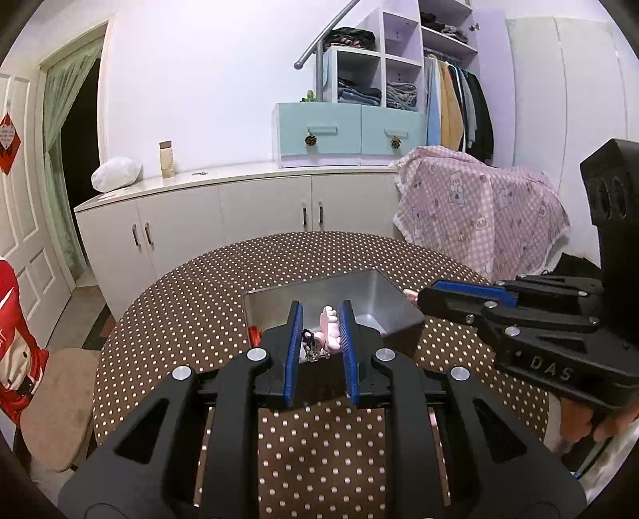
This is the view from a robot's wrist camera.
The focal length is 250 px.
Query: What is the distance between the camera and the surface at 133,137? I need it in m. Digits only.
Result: 1.018
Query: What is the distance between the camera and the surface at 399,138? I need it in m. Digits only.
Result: 1.066
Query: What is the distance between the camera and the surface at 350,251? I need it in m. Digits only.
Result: 0.435
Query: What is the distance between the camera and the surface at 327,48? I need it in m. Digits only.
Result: 0.880
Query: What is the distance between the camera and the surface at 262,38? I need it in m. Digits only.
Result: 0.982
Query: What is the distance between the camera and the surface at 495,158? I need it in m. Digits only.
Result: 1.119
